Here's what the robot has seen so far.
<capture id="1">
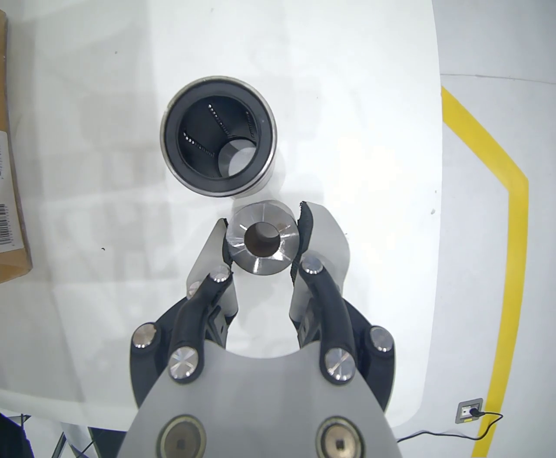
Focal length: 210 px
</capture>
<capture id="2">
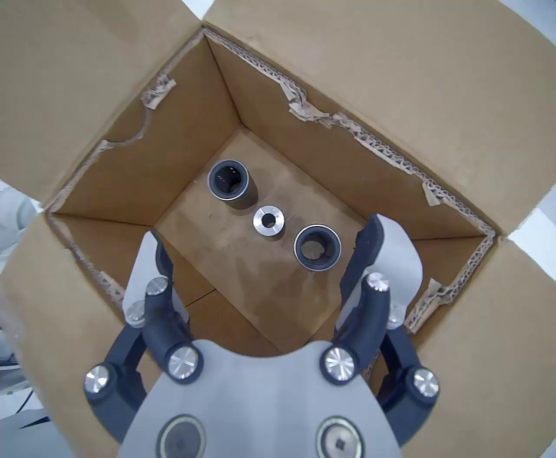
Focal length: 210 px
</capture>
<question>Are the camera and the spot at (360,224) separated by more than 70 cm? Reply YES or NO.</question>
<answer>NO</answer>
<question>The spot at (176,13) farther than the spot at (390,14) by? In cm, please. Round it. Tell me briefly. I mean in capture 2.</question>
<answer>Just about 4 cm.</answer>
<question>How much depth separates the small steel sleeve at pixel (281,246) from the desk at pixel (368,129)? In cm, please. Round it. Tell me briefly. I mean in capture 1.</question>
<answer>The desk at pixel (368,129) is farther by 5 cm.</answer>
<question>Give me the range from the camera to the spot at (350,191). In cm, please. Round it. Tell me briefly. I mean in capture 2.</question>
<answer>Depth: 24 cm.</answer>
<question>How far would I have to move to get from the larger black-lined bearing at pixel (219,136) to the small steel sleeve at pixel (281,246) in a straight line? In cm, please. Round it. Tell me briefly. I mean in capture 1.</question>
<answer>8 cm or so.</answer>
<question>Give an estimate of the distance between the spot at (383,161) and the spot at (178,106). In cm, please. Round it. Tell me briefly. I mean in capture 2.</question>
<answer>It comes to 21 cm.</answer>
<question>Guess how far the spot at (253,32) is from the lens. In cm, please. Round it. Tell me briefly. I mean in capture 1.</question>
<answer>Approximately 14 cm.</answer>
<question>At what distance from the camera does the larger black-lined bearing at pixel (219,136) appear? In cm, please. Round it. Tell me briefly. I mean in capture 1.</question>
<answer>Close to 14 cm.</answer>
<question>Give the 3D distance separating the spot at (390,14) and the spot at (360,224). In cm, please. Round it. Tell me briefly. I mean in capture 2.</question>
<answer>Just about 22 cm.</answer>
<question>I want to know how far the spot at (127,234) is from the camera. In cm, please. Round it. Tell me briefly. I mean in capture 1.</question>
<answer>It's roughly 17 cm from the lens.</answer>
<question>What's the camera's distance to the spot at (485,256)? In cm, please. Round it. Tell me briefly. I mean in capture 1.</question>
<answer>Maybe 74 cm.</answer>
